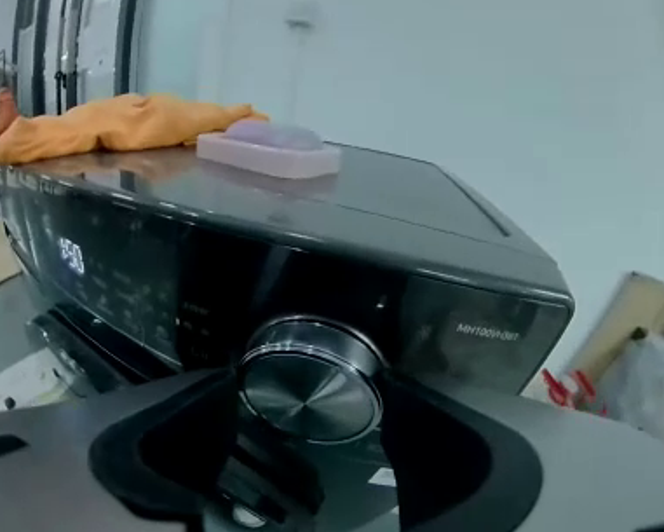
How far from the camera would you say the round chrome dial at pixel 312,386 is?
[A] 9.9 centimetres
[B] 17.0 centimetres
A
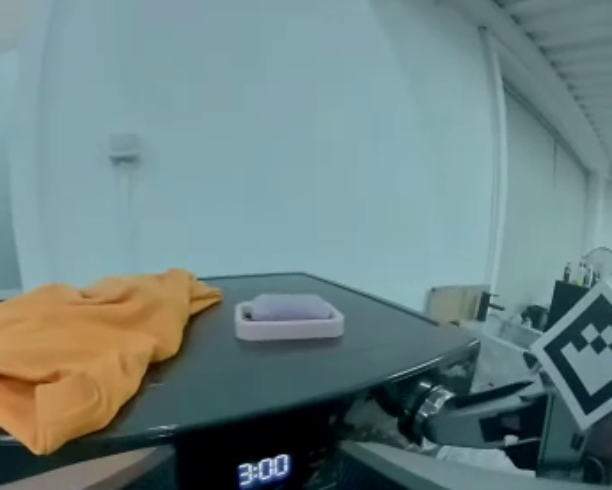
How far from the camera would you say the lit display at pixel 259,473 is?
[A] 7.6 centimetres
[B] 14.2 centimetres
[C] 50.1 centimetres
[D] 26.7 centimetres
B
